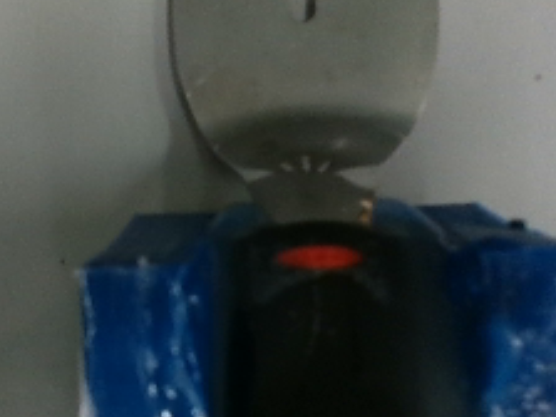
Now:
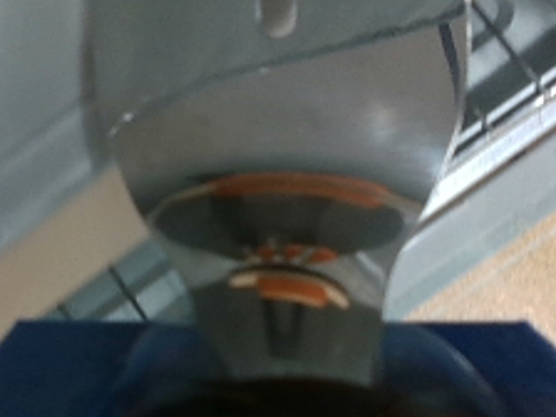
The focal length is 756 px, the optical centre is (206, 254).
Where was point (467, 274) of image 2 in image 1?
out of view
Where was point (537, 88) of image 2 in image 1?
out of view
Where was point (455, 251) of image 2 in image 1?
out of view
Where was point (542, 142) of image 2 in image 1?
out of view
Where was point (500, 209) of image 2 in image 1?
out of view
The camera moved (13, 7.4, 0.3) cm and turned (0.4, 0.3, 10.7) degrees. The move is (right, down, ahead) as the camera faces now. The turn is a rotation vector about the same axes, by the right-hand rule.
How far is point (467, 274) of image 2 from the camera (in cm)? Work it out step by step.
Match in image 1: out of view, so can't triangulate
Depth ≈ 27.9 cm
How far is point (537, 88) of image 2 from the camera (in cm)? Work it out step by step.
Match in image 1: out of view, so can't triangulate
Depth ≈ 25.4 cm
